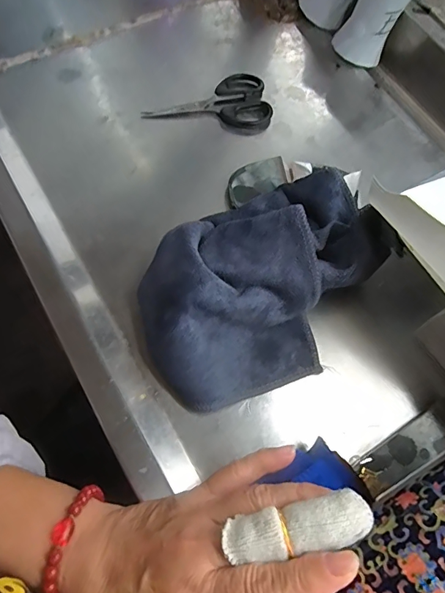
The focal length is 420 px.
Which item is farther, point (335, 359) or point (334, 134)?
point (334, 134)

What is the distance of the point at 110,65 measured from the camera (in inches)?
18.89

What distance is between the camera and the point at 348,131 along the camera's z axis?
1.473 ft

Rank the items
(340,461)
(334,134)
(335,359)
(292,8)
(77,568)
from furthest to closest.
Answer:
(292,8)
(334,134)
(335,359)
(340,461)
(77,568)

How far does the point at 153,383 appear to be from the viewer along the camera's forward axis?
0.332 meters

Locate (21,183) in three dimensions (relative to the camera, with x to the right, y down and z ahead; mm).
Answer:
(-183, -103, 384)

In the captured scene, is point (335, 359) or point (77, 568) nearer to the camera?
point (77, 568)

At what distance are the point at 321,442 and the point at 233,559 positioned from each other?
0.113 metres

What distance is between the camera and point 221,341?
12.97 inches

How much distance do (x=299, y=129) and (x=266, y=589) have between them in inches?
15.90

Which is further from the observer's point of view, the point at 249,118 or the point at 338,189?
the point at 249,118

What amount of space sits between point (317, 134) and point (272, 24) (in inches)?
7.59

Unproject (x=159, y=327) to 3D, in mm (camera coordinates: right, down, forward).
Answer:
(-46, 23, 313)

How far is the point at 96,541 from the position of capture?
23.9 centimetres

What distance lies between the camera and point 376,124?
0.458 metres

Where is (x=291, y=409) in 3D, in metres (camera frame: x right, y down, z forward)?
(0.054, 0.088, 0.330)

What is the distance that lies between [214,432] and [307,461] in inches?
2.80

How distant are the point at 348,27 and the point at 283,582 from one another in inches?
20.73

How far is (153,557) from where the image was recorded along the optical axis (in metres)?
0.219

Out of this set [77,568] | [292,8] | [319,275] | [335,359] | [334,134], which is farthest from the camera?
[292,8]

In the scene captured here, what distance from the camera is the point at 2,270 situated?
0.962 meters

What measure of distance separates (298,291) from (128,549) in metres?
0.200

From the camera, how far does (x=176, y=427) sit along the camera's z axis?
0.322m
